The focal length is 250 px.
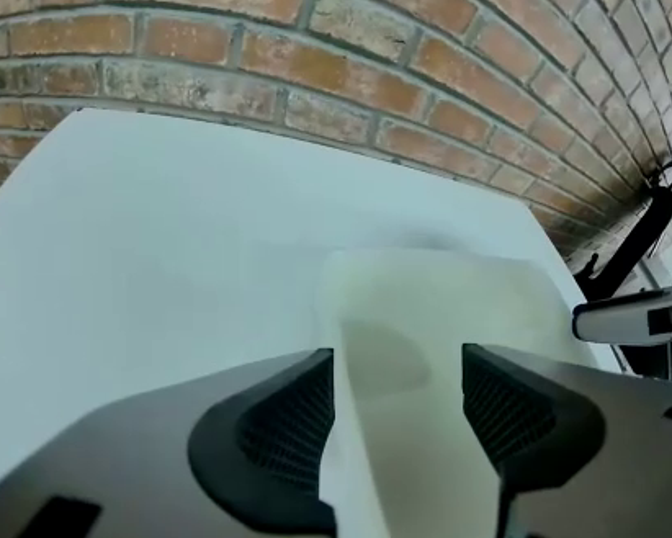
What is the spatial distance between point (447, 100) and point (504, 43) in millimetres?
108

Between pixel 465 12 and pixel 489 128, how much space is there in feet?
0.576

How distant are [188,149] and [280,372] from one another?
28.3 centimetres

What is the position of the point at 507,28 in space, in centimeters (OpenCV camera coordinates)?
(18.7, -28.5, 16.1)

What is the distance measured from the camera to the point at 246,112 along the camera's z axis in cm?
27.2

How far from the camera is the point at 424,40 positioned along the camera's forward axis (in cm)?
19.3

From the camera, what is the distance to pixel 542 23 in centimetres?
14.2

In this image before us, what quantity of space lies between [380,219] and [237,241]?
0.154 metres

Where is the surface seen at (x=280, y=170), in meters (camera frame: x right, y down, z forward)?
(-0.067, -0.110, 0.275)

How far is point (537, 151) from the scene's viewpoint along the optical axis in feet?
1.023

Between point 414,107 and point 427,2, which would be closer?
point 427,2

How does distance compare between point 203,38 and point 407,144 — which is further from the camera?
point 407,144

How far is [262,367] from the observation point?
0.078m

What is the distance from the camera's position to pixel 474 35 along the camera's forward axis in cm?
17.8

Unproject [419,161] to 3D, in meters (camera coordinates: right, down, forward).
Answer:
(0.124, -0.167, 0.341)

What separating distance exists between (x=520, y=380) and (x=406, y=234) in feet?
0.793

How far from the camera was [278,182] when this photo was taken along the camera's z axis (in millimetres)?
266

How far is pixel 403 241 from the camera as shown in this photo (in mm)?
276

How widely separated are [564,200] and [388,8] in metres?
0.587

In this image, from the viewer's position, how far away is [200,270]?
0.201 metres

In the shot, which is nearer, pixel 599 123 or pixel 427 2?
pixel 427 2
